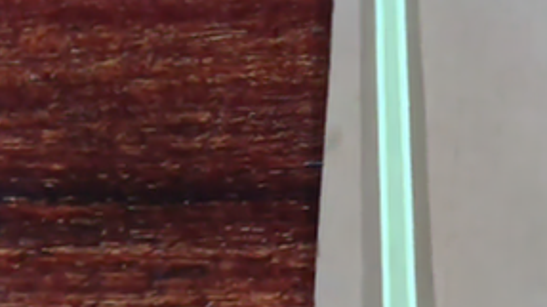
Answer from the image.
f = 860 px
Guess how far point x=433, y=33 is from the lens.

Approx. 0.325 meters.

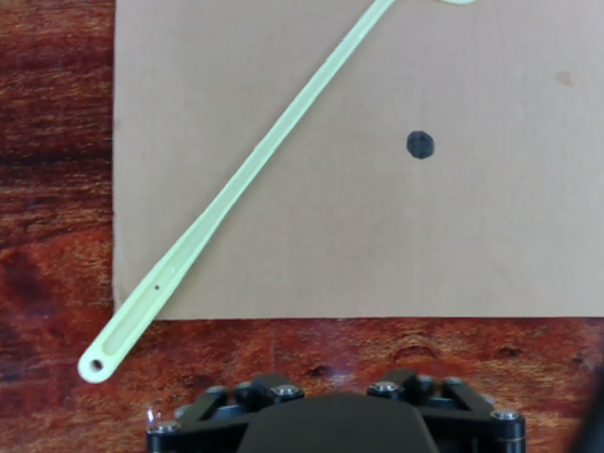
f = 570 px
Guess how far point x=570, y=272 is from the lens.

Approx. 0.437 meters.

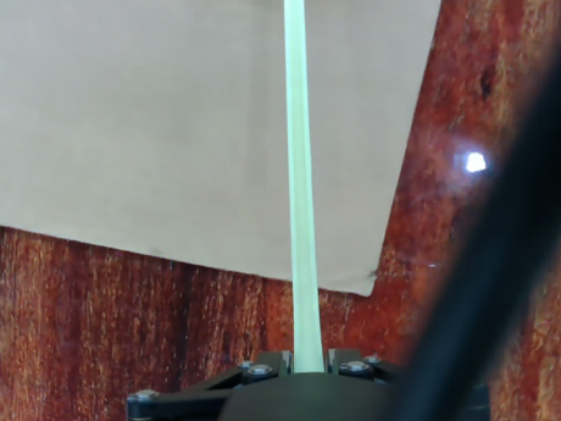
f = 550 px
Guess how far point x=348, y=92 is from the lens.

Approx. 0.347 meters.

